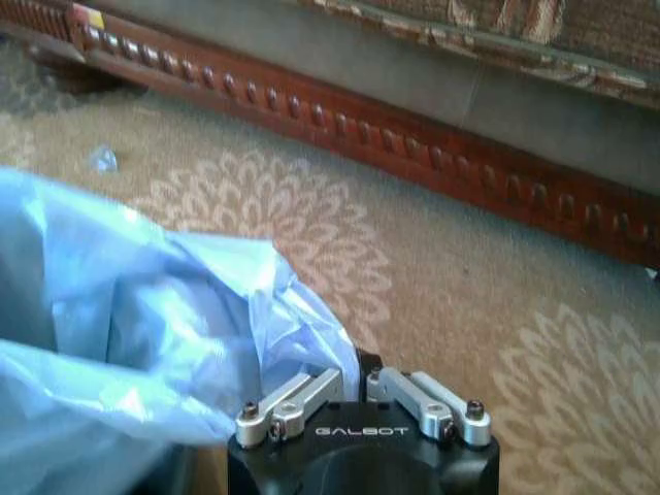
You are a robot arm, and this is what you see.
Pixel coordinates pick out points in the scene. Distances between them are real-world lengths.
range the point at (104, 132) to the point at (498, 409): 77.9 cm
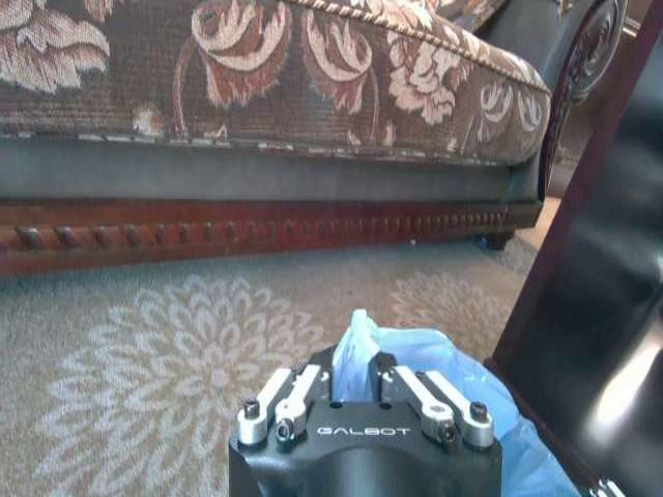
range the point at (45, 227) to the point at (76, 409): 19.4 cm
